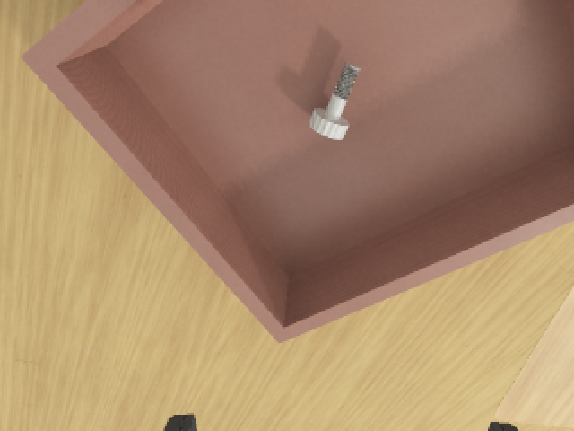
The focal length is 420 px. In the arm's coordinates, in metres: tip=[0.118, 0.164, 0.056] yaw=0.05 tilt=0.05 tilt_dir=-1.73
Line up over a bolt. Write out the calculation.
Bolt: at (330, 117)
Where the gripper would land: (332, 221)
Error right in the image ~ -0.004 m
Error up in the image ~ 0.050 m
Image right, in the arm's axes = (cos(yaw), sin(yaw)) = (cos(0.05), sin(0.05)) = (0.999, 0.050)
Image up, in the arm's axes = (-sin(yaw), cos(yaw)) = (-0.050, 0.999)
Move = error right * image right + error up * image up = -0.004 * (0.999, 0.050) + 0.050 * (-0.050, 0.999) = (-0.006, 0.050) m
Target = tip + move = (0.118, 0.164) + (-0.006, 0.050) = (0.112, 0.214) m
Distance to move = sqrt((-0.006)**2 + 0.050**2) = 0.050 m
Lined up to begin with (within 0.02 m)? 0.050 >= 0.02, so no
